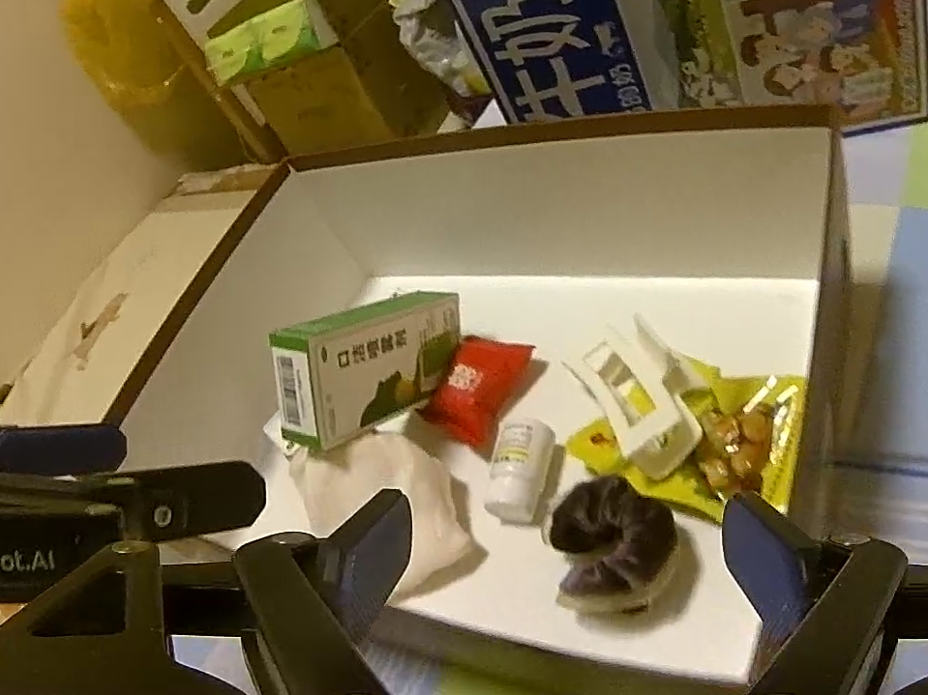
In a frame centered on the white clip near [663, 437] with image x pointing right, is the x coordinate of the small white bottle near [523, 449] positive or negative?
negative
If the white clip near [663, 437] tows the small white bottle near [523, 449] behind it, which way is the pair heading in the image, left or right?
right
